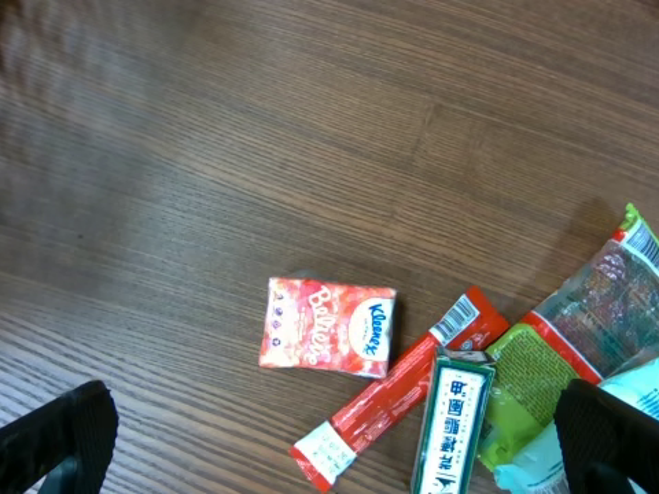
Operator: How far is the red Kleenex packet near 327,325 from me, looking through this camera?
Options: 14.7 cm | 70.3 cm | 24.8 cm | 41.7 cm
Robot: 24.8 cm
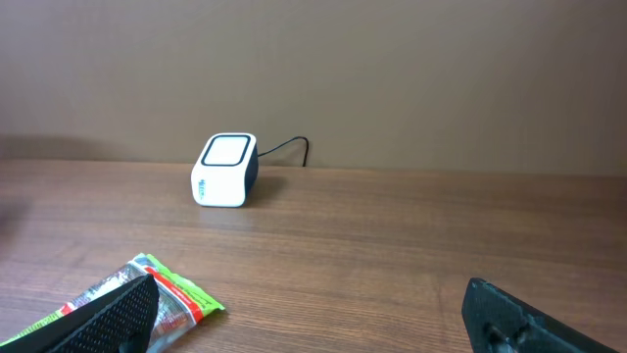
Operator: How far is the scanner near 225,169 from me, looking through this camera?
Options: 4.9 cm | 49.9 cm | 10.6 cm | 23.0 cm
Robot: 49.9 cm
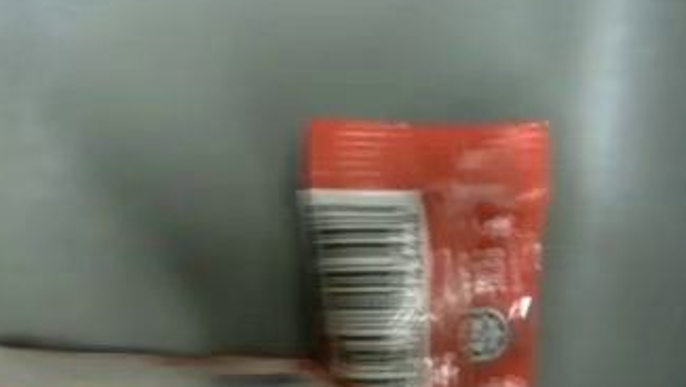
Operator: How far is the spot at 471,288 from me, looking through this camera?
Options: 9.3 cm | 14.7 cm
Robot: 9.3 cm
